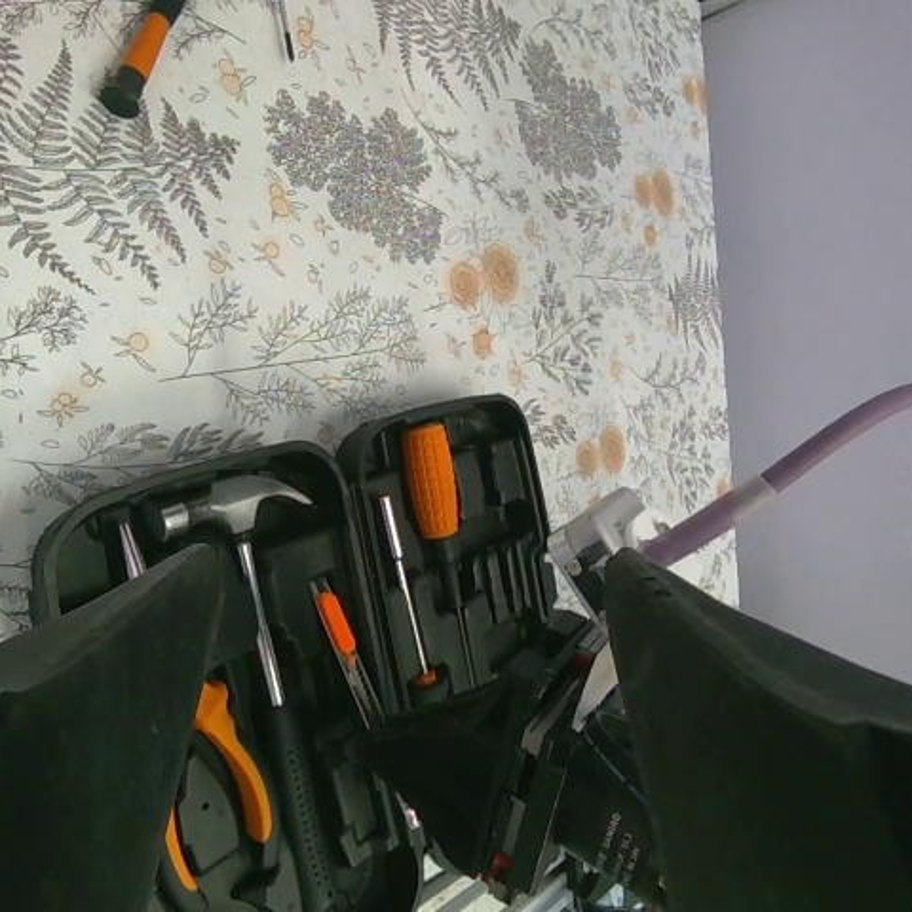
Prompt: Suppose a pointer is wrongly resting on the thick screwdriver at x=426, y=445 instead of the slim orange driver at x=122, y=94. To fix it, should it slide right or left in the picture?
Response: Left

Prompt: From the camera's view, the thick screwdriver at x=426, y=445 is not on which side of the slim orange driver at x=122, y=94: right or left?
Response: Left

